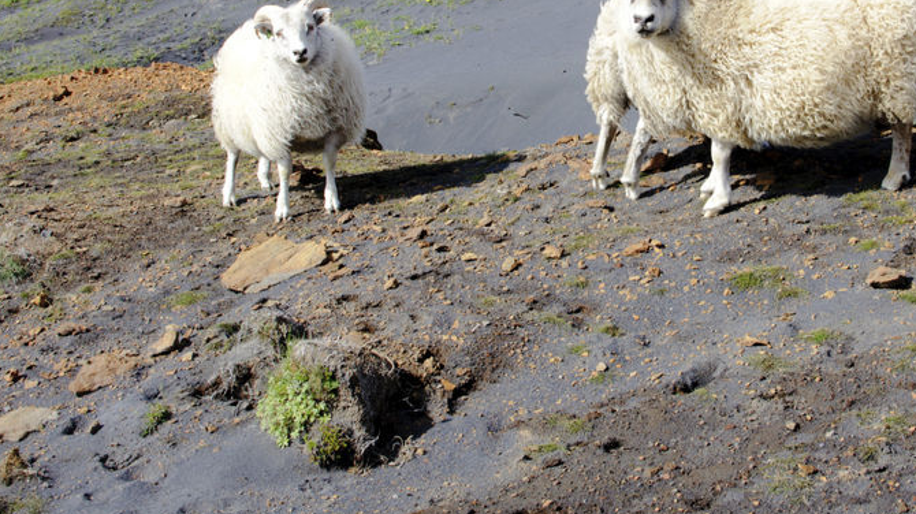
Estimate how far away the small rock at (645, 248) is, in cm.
913.3
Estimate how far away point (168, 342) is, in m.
8.48
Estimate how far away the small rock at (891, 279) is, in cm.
757.8
